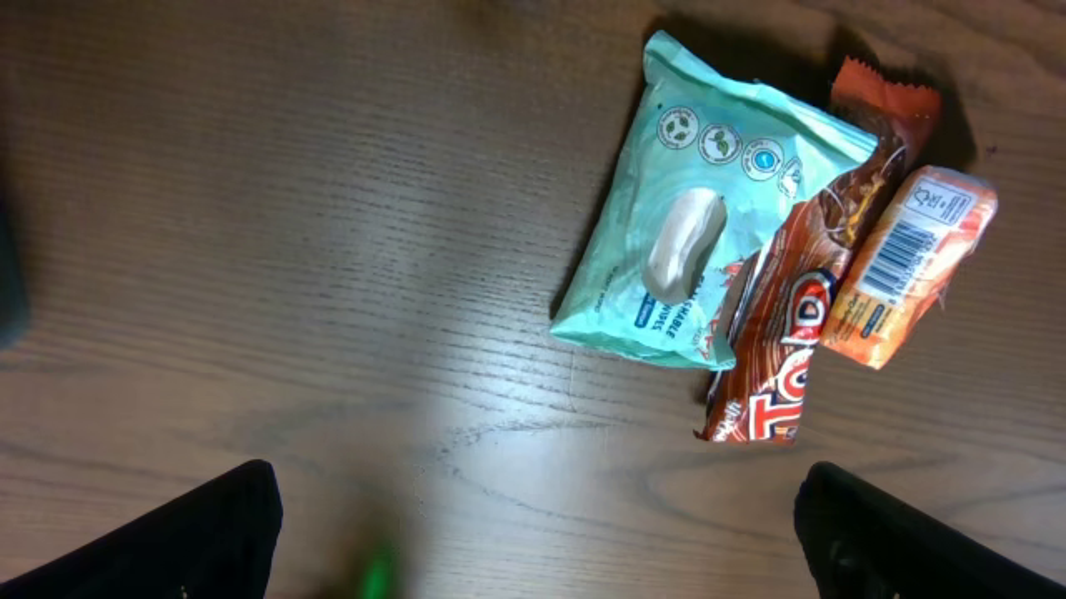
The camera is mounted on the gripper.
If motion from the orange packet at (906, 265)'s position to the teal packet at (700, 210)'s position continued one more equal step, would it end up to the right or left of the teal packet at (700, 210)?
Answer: left
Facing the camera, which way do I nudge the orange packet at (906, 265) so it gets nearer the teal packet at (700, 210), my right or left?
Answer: right
